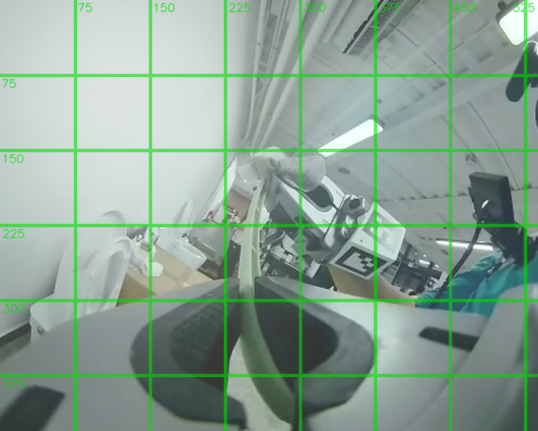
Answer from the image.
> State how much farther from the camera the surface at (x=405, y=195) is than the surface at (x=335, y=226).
about 2.712 m
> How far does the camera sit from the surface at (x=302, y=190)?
about 0.266 m
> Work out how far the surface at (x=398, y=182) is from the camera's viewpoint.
about 2.758 m
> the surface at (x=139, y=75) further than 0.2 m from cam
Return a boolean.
true
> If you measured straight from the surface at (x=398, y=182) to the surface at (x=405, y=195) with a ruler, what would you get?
about 0.404 m
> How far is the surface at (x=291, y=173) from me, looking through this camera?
about 0.250 m
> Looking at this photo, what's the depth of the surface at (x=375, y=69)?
about 1.302 m
